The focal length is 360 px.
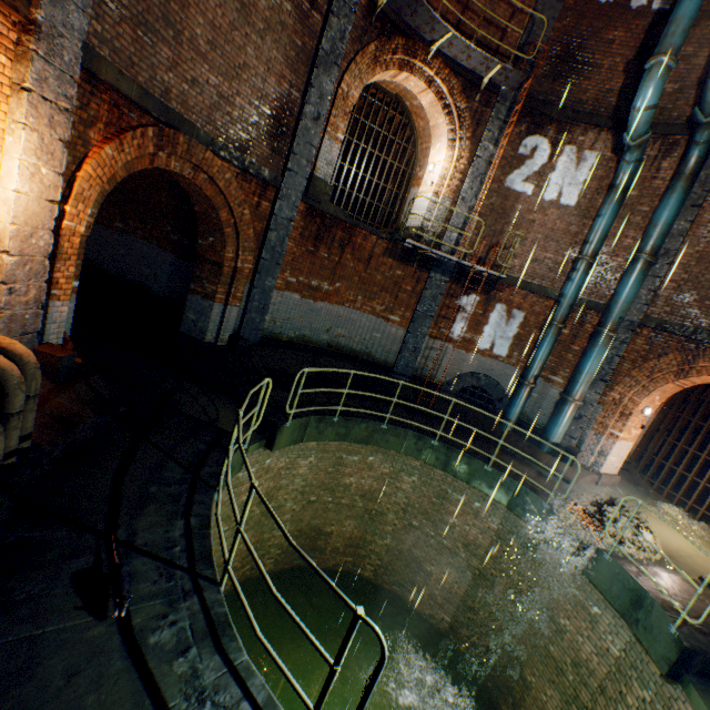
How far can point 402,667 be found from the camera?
416 inches

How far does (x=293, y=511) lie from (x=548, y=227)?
37.2 feet

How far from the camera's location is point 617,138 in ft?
33.7

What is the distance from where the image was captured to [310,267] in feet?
34.7

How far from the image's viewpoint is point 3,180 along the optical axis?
13.9 ft

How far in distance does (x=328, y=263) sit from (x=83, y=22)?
7.05m

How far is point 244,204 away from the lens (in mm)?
8414

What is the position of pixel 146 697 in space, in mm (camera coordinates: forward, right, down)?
(2576, -1509, 2484)

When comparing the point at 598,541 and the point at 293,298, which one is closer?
the point at 598,541

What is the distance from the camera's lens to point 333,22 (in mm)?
8219

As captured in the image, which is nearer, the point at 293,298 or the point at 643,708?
the point at 643,708

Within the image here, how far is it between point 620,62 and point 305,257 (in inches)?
412

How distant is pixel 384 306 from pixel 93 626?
10.3m

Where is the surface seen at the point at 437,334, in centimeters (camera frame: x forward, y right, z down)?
(1230, 286, -71)

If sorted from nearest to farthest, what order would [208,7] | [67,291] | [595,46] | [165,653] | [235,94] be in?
[165,653] < [67,291] < [208,7] < [235,94] < [595,46]

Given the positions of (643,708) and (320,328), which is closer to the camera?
(643,708)

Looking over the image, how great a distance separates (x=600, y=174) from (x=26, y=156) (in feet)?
43.2

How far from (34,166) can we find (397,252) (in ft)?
29.4

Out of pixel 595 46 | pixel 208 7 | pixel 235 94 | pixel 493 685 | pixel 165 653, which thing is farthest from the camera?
pixel 595 46

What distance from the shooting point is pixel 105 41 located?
496 cm

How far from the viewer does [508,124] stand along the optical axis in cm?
1039

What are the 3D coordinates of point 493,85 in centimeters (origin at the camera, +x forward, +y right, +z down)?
(1049, 408, -795)

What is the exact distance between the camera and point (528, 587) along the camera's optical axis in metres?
8.36
